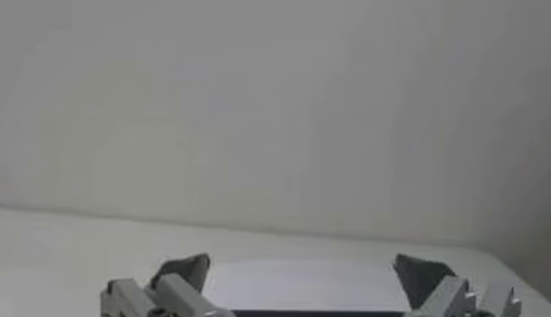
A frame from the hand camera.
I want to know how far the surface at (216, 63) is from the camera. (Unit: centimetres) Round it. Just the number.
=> 57
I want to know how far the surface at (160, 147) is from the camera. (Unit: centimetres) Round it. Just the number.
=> 59
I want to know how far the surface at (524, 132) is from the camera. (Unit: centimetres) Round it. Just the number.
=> 59
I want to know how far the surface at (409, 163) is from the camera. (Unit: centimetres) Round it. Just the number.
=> 60
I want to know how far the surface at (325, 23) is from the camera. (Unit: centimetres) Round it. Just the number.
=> 56
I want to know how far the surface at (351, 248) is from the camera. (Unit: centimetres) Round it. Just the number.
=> 58
